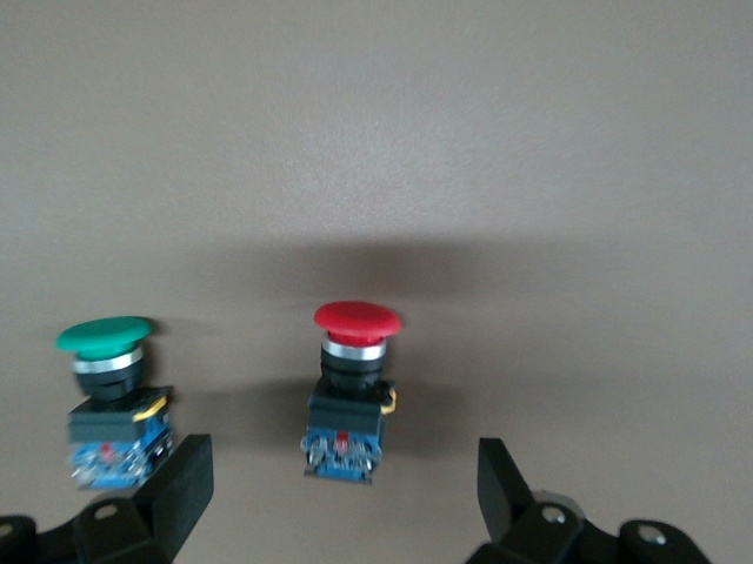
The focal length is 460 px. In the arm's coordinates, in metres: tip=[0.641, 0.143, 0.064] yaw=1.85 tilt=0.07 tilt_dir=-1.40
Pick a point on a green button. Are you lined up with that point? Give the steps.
Green button: pixel (100, 340)
Spot straight below the gripper: (360, 406)
Offset right in the image ≈ -0.116 m
Offset up in the image ≈ 0.032 m
Image right, in the arm's axes = (cos(yaw), sin(yaw)) = (cos(1.85), sin(1.85)) = (-0.276, 0.961)
Image up, in the arm's axes = (-sin(yaw), cos(yaw)) = (-0.961, -0.276)
Move = offset right × image right + offset up × image up = -0.116 × (-0.276, 0.961) + 0.032 × (-0.961, -0.276) = (0.001, -0.120) m
Target = tip + move = (0.641, 0.143) + (0.001, -0.120) = (0.642, 0.023) m
Length of the move = √(0.001² + (-0.120)²) = 0.120 m
Lined up (within 0.02 m)? 0.120 ≥ 0.02, so no
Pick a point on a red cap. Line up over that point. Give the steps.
Red cap: pixel (354, 323)
Spot straight below the gripper: (360, 406)
Offset right in the image ≈ -0.001 m
Offset up in the image ≈ 0.039 m
Image right, in the arm's axes = (cos(yaw), sin(yaw)) = (cos(1.85), sin(1.85)) = (-0.276, 0.961)
Image up, in the arm's axes = (-sin(yaw), cos(yaw)) = (-0.961, -0.276)
Move = offset right × image right + offset up × image up = -0.001 × (-0.276, 0.961) + 0.039 × (-0.961, -0.276) = (-0.037, -0.012) m
Target = tip + move = (0.641, 0.143) + (-0.037, -0.012) = (0.604, 0.131) m
Length of the move = √((-0.037)² + (-0.012)²) = 0.039 m
Lined up before moving (within 0.02 m)? 0.039 ≥ 0.02, so no
